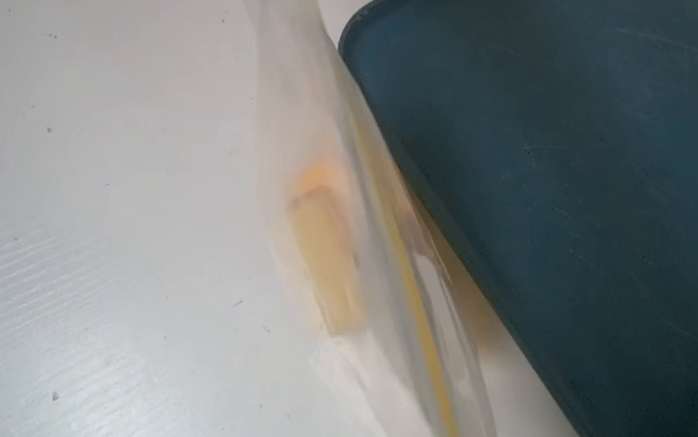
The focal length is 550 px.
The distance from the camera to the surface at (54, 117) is 31.3 cm.
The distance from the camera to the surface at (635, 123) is 27.1 cm.
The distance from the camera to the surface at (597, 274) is 24.9 cm.
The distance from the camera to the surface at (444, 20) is 30.3 cm.
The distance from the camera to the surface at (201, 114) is 30.5 cm.
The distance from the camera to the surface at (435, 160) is 27.7 cm.
